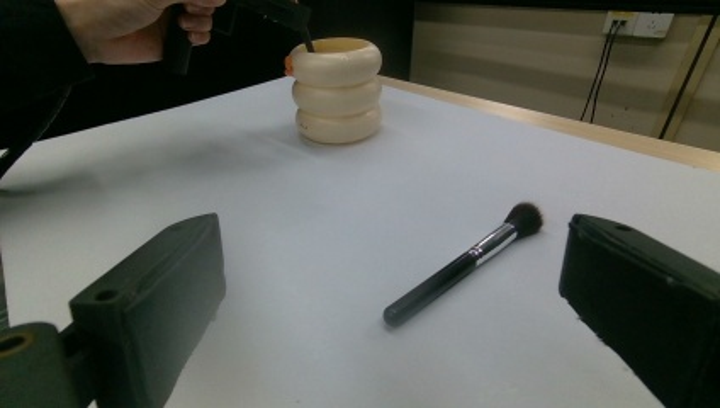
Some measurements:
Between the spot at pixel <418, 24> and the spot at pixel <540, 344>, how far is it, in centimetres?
172.0 centimeters

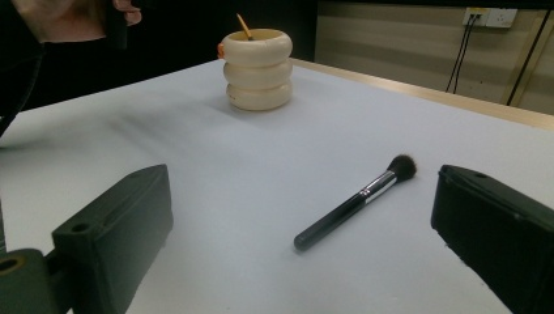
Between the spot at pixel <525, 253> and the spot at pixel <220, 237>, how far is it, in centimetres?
19.8 centimeters

